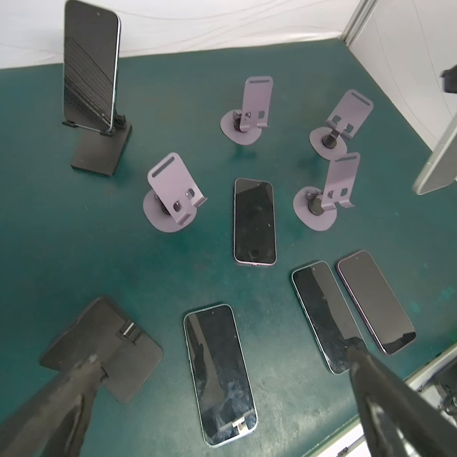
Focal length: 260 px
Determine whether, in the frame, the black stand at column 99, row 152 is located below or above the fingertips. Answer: above
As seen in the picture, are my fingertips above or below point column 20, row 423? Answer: above
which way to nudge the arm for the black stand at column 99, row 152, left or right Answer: left
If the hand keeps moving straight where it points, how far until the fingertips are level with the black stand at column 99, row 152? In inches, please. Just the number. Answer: 15.0
